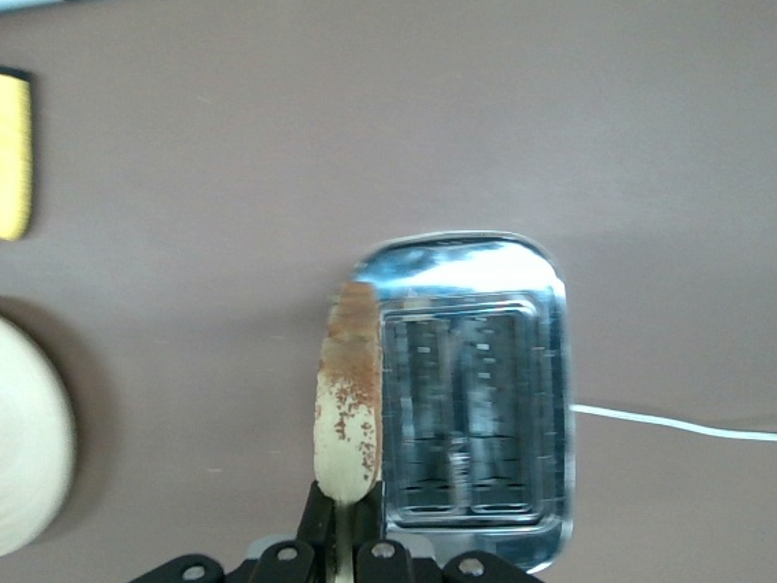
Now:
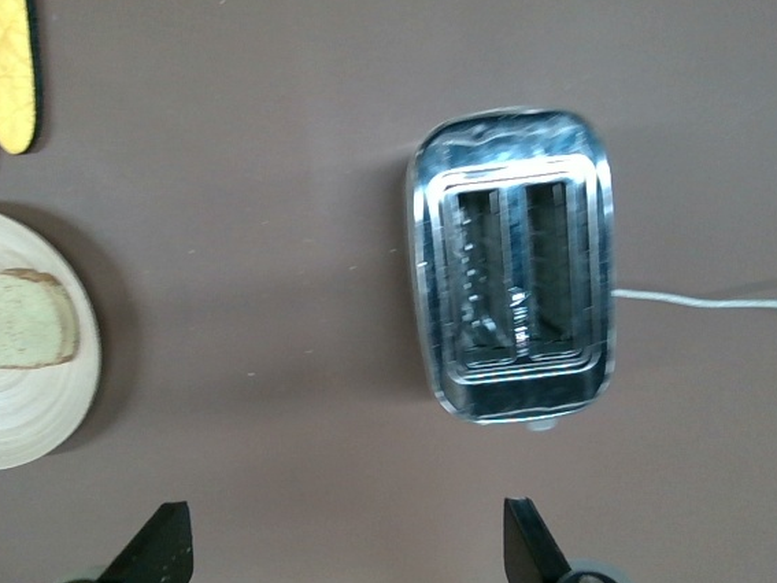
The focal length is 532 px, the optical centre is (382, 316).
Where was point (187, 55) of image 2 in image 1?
[167, 151]
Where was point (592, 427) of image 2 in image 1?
[583, 562]
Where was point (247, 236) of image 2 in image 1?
[217, 330]
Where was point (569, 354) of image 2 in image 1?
[519, 508]
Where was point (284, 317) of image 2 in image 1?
[250, 415]
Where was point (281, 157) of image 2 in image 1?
[254, 252]
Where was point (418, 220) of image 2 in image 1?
hidden
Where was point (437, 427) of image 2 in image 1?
hidden
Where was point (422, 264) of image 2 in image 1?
hidden
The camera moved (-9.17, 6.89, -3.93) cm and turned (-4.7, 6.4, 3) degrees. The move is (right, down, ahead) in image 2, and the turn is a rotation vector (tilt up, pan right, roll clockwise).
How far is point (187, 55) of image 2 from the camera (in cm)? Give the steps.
Match in image 1: (167, 151)
Lens distortion: small
With the camera's turn undone = (167, 151) rotated by (4.7, -6.4, -3) degrees = (76, 105)
Disparity in x = 76 − 187 = -111 px
Pixels from centre = 76 − 382 = -306 px
Depth = (focal length × move right − pixels from centre × move ahead) ÷ disparity = (532 × (-9.17) − (-306) × (-3.93)) ÷ (-111) = (-4878.44 − 1202.58) ÷ (-111) = -6081.02 ÷ (-111) = 54.8 cm
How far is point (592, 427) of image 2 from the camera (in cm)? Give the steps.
Match in image 1: (583, 562)
Lens distortion: small
With the camera's turn undone = (583, 562) rotated by (4.7, -6.4, -3) degrees = (523, 495)
Disparity in x = 523 − 592 = -69 px
Pixels from centre = 523 − 382 = 141 px
Depth = (focal length × move right − pixels from centre × move ahead) ÷ disparity = (532 × (-9.17) − 141 × (-3.93)) ÷ (-69) = (-4878.44 − (-554.13)) ÷ (-69) = -4324.31 ÷ (-69) = 62.7 cm
